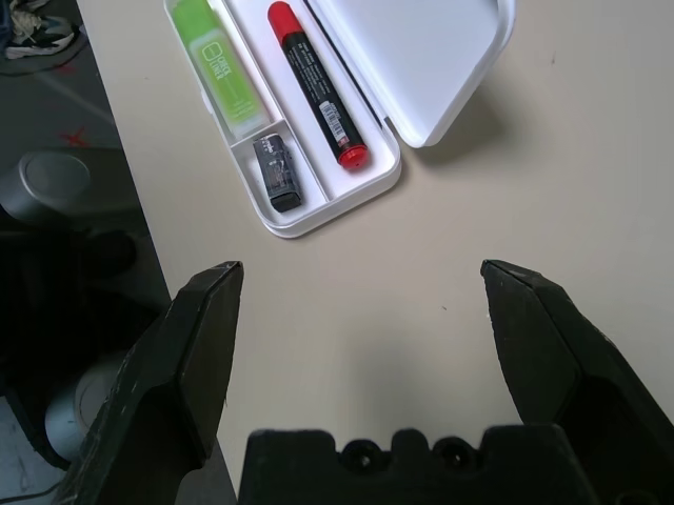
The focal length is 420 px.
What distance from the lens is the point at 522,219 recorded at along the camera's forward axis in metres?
0.215

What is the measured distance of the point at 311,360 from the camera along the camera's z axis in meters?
0.215

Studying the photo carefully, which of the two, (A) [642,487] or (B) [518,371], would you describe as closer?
(A) [642,487]

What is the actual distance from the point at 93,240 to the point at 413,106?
40.6 centimetres

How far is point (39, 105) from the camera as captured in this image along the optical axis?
4.324 feet

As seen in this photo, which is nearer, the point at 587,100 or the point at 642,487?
the point at 642,487

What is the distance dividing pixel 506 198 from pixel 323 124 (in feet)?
0.350

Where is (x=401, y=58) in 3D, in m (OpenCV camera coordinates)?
(0.035, -0.098, 0.208)

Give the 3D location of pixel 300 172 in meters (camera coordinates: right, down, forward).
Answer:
(-0.018, -0.046, 0.239)

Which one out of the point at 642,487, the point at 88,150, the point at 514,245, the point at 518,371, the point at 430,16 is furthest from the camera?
the point at 88,150

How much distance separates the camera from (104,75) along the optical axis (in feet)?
0.921

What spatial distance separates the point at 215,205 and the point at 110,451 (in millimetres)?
194

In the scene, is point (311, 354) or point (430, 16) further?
point (311, 354)

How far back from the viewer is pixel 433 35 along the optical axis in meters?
0.186

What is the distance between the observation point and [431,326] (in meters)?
0.210

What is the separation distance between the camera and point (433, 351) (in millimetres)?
206

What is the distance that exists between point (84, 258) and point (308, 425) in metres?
0.354

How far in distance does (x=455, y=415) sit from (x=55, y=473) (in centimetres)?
33.1

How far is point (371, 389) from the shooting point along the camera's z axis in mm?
207

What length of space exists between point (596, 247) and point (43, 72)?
5.511 feet

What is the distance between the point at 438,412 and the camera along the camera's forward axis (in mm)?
199

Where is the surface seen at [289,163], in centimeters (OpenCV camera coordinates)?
(-2.4, -5.0, 23.5)

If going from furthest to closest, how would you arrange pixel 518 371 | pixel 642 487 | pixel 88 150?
pixel 88 150, pixel 518 371, pixel 642 487
